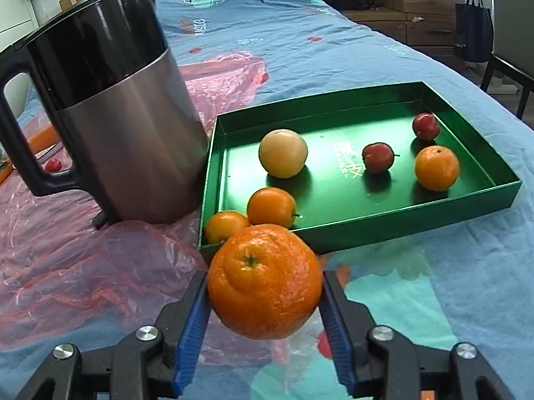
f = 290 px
Query: If this photo were mirrored left to right, would the kettle end up on the left half?
Result: no
Query: If the camera were focused on the red apple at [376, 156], would switching to the large orange at [266, 280] mean focusing farther away?
Result: no
Query: In a mirrored copy of the camera image, which side of the large orange at [266, 280] would the red apple appear on: right or left?
Result: left
Query: Does nudging the kettle on its left side, as the camera sees it, move it closer or farther, relative to the red apple?
Result: closer
